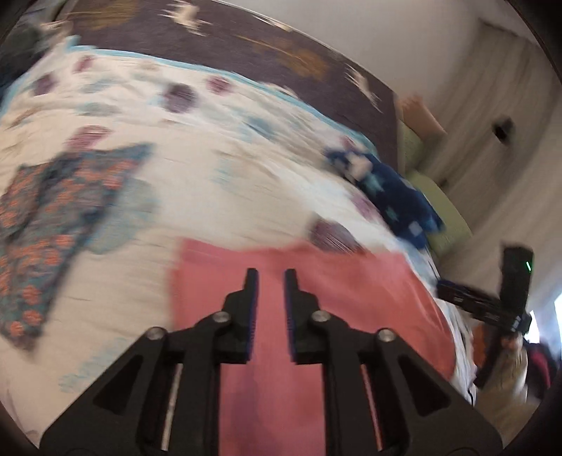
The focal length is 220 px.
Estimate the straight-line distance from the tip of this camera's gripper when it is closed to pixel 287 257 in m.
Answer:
0.099

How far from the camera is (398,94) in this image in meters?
1.135

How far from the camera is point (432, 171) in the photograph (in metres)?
1.229

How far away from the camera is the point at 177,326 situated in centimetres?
14.0

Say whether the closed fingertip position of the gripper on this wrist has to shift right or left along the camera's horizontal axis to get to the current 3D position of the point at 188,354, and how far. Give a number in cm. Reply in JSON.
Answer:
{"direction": "left", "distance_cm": 2.6}

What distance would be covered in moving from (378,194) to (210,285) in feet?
1.425

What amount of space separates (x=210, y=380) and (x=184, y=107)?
1.979ft

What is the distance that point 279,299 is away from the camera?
0.190 m

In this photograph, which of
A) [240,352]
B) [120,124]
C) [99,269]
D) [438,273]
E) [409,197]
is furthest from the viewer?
[438,273]

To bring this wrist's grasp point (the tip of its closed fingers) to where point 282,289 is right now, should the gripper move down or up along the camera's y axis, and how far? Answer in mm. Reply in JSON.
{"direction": "down", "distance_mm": 29}

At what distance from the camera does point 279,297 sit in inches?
7.54

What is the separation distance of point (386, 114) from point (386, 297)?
1.154m

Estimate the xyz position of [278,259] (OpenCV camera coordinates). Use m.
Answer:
(0.006, 0.039, 0.221)

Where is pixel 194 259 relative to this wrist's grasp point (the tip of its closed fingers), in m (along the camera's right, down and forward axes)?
(-0.069, -0.001, 0.052)

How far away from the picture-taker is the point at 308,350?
6.5 centimetres

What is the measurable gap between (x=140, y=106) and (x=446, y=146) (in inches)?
68.50

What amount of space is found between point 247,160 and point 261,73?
0.580 metres

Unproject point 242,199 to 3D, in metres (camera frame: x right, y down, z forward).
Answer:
(-0.038, -0.029, 0.275)

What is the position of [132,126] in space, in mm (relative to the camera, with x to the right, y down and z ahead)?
(-268, -183, 323)

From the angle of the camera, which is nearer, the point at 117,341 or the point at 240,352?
the point at 240,352

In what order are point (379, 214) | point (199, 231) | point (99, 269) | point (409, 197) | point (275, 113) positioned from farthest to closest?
point (275, 113), point (379, 214), point (409, 197), point (199, 231), point (99, 269)

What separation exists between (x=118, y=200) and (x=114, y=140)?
14.8 centimetres

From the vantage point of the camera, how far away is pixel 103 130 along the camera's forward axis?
0.924 feet

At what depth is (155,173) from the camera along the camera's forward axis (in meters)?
0.248

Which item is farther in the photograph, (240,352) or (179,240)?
(179,240)

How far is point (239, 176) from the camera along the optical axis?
1.003 feet

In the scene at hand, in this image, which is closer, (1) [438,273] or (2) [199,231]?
(2) [199,231]
